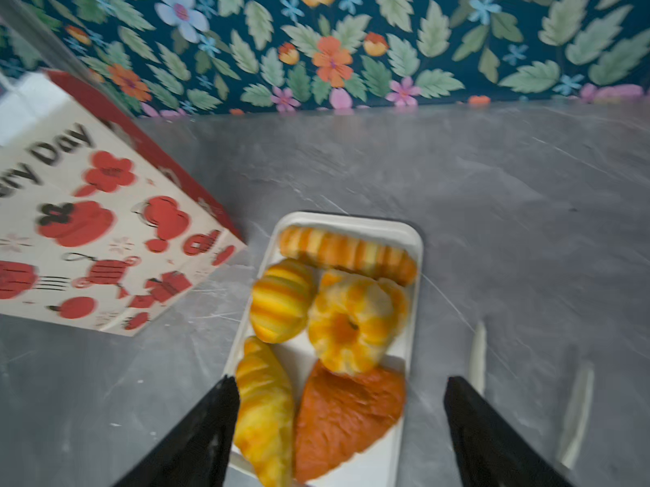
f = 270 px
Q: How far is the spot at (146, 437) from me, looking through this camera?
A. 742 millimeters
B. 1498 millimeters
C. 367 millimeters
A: C.
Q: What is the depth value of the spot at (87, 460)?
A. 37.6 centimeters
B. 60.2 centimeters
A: A.
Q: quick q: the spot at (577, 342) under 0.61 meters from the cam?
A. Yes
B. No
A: A.
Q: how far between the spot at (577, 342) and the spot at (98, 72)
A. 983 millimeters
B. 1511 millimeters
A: A.
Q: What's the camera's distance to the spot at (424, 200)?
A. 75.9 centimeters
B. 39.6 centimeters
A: B.
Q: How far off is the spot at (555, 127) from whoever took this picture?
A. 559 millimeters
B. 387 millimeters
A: B.
